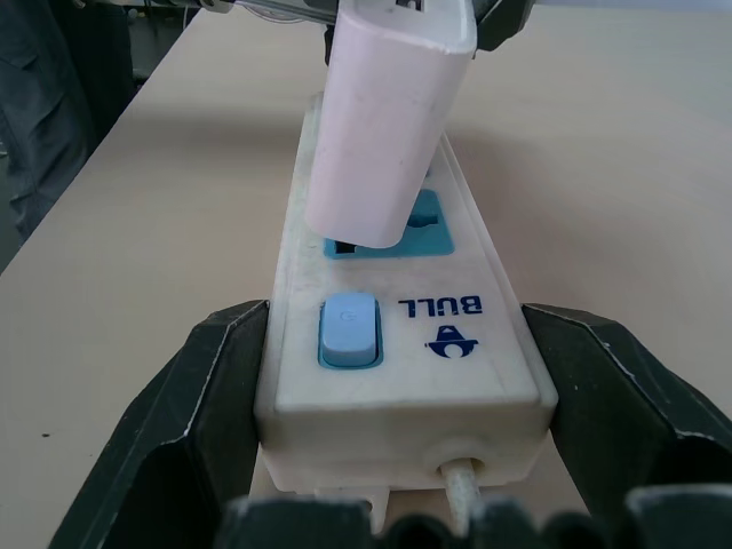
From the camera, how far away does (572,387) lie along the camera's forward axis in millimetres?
77

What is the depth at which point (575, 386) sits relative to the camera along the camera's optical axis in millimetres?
76

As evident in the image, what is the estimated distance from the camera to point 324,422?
7.8 centimetres

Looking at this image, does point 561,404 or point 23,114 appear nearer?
point 561,404

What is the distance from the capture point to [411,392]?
0.079 meters

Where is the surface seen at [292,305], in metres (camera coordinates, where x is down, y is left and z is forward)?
(0.007, 0.014, 0.097)

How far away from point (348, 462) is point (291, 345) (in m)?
0.024

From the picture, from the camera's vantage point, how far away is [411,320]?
91 millimetres

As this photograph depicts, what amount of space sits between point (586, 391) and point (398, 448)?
0.034 m

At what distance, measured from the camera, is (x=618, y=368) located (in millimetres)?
67

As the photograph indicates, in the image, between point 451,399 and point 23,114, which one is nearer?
point 451,399

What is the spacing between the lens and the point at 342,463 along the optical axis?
3.30 inches

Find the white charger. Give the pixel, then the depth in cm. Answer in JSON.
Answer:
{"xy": [389, 120], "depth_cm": 8.1}

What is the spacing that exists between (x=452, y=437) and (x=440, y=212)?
0.205 ft

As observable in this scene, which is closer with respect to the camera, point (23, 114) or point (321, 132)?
point (321, 132)

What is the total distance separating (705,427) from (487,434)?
3.3 centimetres

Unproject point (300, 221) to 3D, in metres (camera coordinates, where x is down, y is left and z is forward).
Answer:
(-0.014, 0.016, 0.121)

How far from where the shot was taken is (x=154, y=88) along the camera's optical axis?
0.283 metres
